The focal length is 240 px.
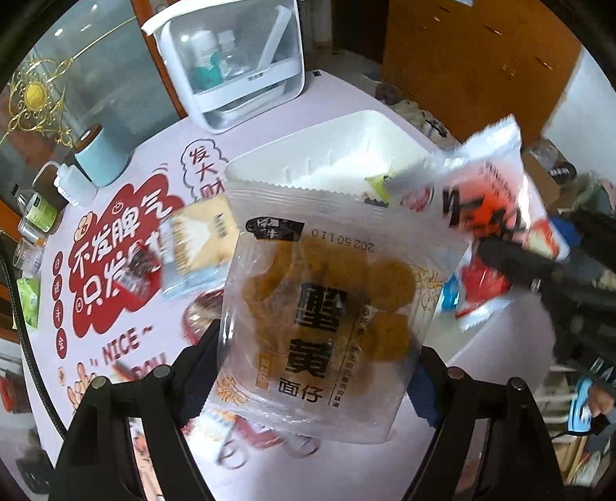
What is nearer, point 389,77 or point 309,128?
point 309,128

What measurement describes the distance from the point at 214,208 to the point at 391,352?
311 mm

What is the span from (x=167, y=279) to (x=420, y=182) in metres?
0.294

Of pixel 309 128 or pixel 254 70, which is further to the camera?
pixel 254 70

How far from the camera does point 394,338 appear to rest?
0.273 ft

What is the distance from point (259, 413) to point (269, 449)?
206mm

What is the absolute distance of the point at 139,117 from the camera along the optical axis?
17.57 inches

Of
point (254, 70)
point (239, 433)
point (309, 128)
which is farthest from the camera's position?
point (254, 70)

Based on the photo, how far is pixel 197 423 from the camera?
8.25 inches

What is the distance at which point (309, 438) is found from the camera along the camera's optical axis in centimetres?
21.7

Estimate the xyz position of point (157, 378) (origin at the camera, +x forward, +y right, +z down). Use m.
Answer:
(0.064, -0.053, 0.044)

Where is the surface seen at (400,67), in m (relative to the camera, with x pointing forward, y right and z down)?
(1.451, 0.756, -1.494)

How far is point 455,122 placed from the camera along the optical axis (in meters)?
1.363

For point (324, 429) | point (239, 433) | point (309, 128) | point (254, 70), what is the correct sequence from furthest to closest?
point (254, 70) → point (309, 128) → point (239, 433) → point (324, 429)

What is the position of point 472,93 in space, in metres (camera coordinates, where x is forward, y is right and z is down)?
(1.083, 1.102, -1.070)

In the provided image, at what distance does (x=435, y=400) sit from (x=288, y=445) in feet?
0.795

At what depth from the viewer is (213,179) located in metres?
0.385

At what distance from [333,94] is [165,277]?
0.515 meters

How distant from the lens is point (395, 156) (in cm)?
33.2

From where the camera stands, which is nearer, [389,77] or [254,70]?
[254,70]

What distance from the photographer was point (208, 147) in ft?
1.400

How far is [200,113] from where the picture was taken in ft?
1.208

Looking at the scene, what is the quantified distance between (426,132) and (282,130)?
4.878 feet
